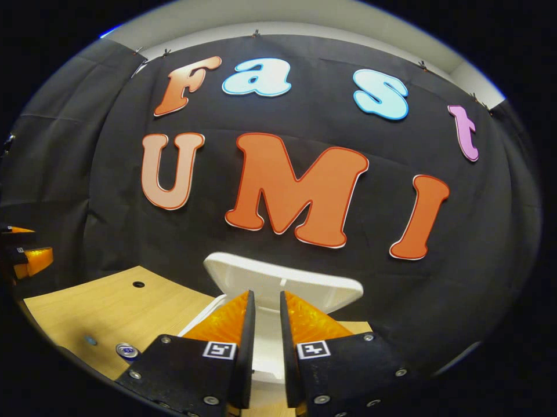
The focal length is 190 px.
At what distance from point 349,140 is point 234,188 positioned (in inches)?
14.57

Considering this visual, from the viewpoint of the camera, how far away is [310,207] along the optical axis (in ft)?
1.637

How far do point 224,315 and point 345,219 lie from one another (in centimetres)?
44.7

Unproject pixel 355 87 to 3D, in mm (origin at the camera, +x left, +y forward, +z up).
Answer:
(-249, 419, 423)

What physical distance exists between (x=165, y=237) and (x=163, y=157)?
1.161 ft

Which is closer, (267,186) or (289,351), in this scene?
(289,351)

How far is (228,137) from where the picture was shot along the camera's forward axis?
52.2 centimetres

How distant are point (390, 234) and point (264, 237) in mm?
374

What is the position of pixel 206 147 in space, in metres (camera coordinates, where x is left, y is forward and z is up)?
(0.227, 0.537, 0.224)

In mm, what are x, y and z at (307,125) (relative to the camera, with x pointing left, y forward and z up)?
(-87, 474, 265)

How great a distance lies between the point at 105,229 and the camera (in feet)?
1.750

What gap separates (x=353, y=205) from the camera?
1.568 ft

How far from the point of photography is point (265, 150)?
0.503 metres

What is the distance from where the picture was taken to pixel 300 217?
0.512 meters

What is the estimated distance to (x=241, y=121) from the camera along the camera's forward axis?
0.508 meters

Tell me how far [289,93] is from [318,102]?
9.3 centimetres

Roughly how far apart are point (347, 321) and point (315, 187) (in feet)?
1.886

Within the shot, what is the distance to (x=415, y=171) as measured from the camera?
422 millimetres

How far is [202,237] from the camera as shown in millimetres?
589

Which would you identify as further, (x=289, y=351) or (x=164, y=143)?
(x=164, y=143)
